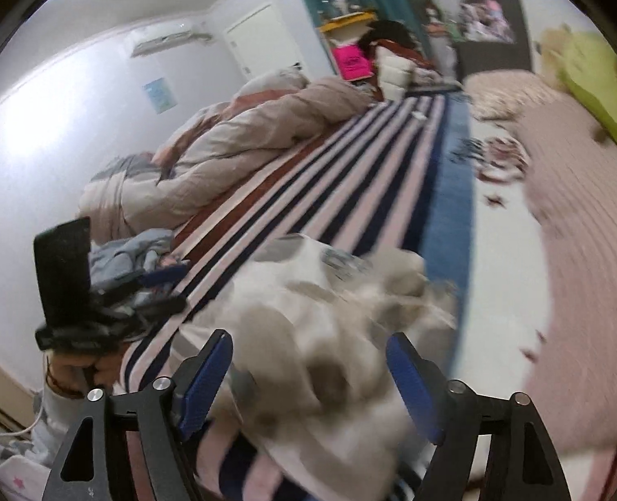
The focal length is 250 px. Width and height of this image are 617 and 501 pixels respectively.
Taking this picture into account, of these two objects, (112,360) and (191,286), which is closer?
(112,360)

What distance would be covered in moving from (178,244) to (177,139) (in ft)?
1.484

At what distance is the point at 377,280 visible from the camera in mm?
223

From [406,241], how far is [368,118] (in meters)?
0.756

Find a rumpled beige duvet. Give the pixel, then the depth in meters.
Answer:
(231,146), 0.757 meters

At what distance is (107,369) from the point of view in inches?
6.98

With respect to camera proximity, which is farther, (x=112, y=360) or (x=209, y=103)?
(x=209, y=103)

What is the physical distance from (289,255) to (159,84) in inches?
119.72

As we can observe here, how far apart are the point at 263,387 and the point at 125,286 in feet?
0.608

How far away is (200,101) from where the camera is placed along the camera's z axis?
2471mm

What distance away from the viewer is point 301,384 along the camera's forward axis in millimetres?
155

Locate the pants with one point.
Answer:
(313,317)

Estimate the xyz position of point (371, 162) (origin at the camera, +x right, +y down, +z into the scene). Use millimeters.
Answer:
(144, -204, 545)

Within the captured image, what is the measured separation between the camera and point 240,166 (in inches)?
30.13

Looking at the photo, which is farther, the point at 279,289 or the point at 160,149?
the point at 160,149

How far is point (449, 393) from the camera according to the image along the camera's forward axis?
0.200 feet

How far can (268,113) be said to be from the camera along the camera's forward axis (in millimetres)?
758

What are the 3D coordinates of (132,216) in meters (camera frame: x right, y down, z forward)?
(-0.530, -0.113, 0.621)

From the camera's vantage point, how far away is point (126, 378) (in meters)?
0.298
